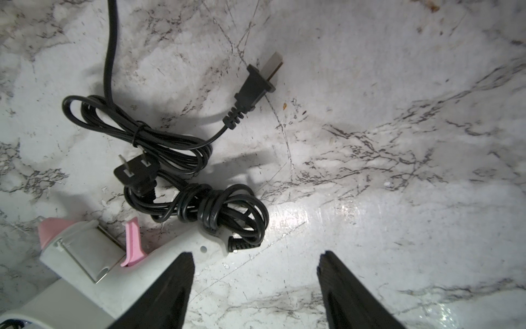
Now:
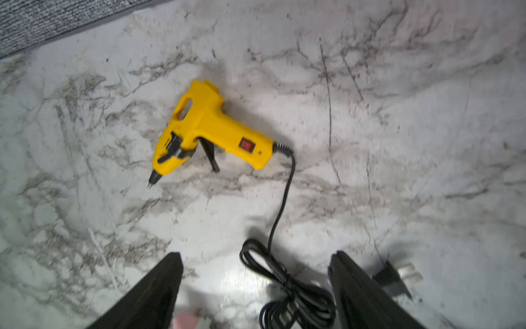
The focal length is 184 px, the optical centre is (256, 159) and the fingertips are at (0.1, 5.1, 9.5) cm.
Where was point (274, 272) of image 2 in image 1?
[124, 128]
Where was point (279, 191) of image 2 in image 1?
[105, 13]
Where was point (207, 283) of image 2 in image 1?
[80, 181]
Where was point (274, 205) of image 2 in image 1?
[108, 40]
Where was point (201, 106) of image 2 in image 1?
out of view
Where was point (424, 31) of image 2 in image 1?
out of view
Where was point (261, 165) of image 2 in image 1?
out of view
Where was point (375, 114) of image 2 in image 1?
out of view
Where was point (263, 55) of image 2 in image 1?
out of view
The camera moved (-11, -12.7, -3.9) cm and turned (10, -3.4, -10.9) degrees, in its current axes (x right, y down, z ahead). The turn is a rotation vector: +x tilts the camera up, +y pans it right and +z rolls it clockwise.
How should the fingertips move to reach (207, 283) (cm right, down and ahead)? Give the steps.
Match in image 1: (80, 181)
Lens distortion: small
With the camera's turn undone = (80, 181) rotated by (-10, 3.4, 10.9) degrees = (93, 180)
Parallax in x = 93 - 207 = -114 px
Pixels from centre = 93 - 256 = -163 px
Depth = (focal length * move right - pixels from centre * move ahead) / parallax = (184 * (-11) - (-163) * (-3.9)) / (-114) = (-2024 - 635.7) / (-114) = -2659.7 / (-114) = 23.3 cm
Right of the camera ~ -6.2 cm
Down from the camera ~ 14.6 cm
From the fingertips = (right, down, depth) - fingertips = (-6.2, 14.6, 23.3) - (0.1, 5.1, 9.5) = (-6.3, 9.5, 13.8) cm
Is that point where the fingertips would close? no
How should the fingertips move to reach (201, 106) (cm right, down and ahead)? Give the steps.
Match in image 1: out of view, so can't triangulate
Estimated depth ~ 18.4 cm
Right of the camera ~ -5.5 cm
Down from the camera ~ -5.0 cm
From the fingertips = (right, down, depth) - fingertips = (-5.5, -5.0, 18.4) - (0.1, 5.1, 9.5) = (-5.6, -10.1, 8.9) cm
Is that point where the fingertips would close? no
